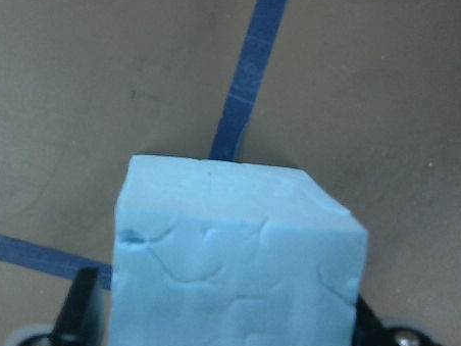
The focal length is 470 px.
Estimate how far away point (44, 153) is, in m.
0.168
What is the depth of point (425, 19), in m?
0.160
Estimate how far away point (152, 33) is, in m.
0.161
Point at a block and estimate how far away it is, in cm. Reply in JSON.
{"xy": [238, 263], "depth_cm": 11.0}
